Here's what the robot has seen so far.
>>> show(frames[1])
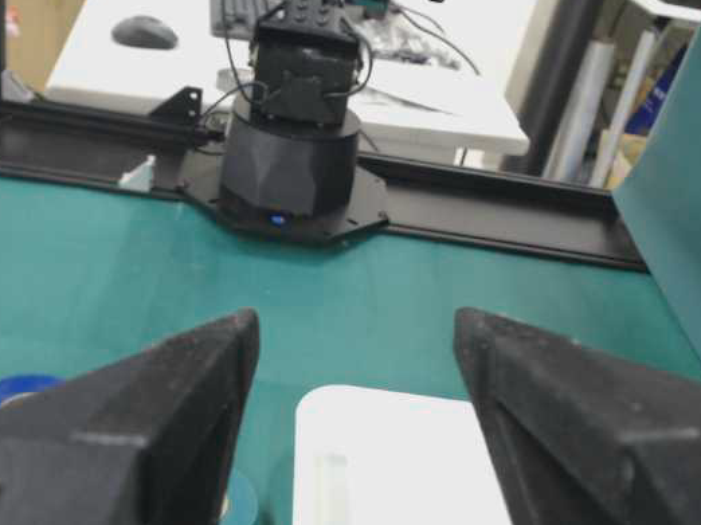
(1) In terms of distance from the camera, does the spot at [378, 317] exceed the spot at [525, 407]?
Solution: Yes.
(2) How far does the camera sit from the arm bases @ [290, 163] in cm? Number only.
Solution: 78.7
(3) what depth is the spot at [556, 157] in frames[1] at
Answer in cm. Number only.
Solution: 337.4
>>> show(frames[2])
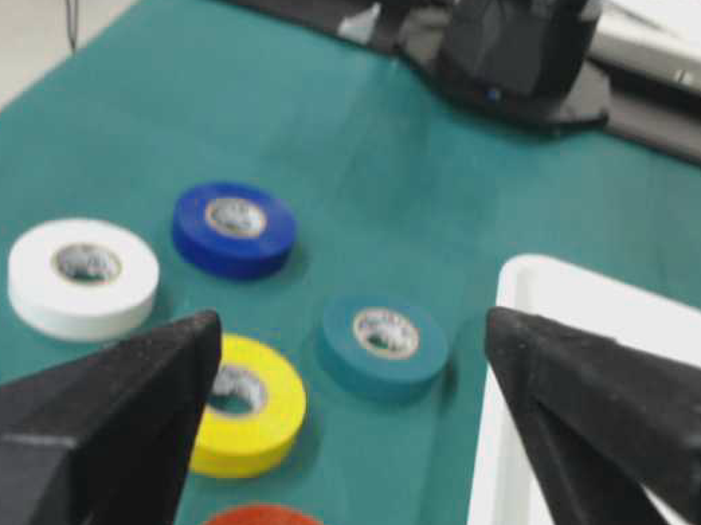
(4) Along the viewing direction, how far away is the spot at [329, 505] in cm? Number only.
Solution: 40.0
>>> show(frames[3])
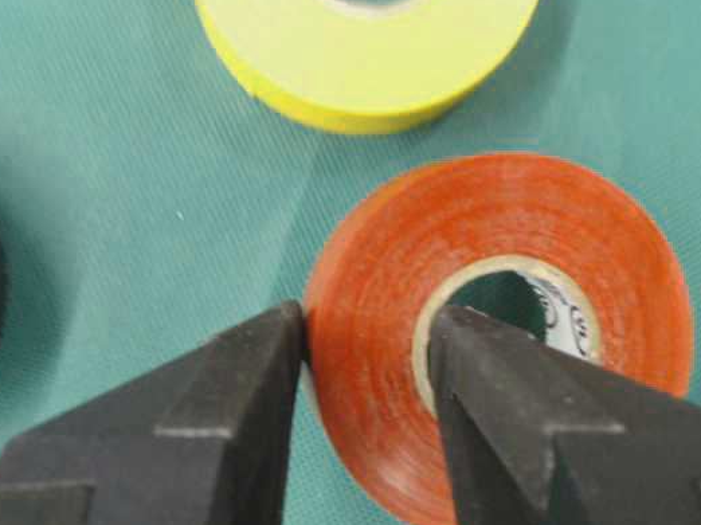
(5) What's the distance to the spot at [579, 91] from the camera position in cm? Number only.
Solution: 20.4
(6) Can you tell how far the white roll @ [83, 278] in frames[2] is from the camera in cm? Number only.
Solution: 47.3
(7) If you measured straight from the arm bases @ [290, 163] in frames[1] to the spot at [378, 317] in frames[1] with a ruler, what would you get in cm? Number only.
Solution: 17.1
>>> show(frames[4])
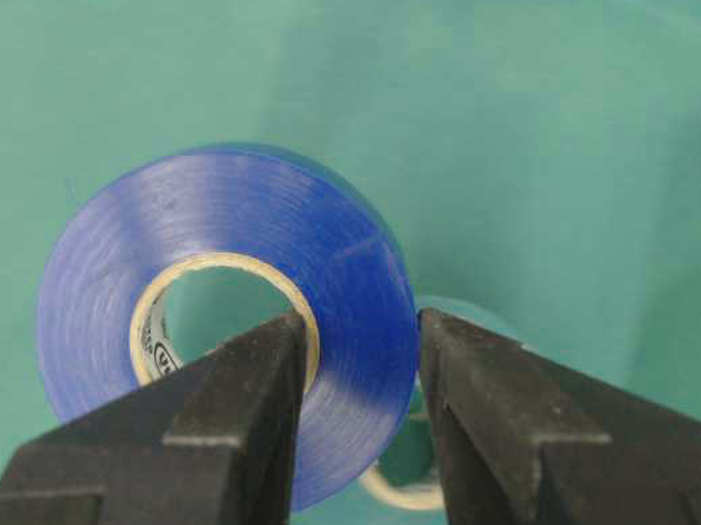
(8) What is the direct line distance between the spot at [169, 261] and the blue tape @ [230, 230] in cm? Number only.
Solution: 1.1
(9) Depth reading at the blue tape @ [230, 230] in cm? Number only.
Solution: 13.8
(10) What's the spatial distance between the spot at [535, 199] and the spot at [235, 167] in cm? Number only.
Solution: 13.6
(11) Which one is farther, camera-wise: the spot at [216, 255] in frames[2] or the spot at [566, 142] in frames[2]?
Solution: spot at [566, 142] in frames[2]
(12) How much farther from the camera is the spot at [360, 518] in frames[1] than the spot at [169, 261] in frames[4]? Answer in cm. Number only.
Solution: 37.2
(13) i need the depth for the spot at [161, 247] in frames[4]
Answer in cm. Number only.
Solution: 13.9
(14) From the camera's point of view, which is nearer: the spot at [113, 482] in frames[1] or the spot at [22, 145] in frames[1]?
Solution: spot at [113, 482] in frames[1]
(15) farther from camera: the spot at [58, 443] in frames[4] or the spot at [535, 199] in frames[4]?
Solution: spot at [535, 199] in frames[4]
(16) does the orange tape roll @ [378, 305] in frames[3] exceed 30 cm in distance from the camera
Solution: No.
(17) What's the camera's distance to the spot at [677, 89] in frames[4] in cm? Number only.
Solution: 26.7
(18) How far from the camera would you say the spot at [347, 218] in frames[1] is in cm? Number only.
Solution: 82.1
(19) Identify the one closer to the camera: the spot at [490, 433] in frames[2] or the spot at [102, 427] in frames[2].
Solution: spot at [102, 427] in frames[2]
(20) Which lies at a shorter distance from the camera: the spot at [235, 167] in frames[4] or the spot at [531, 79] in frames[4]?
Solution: spot at [235, 167] in frames[4]
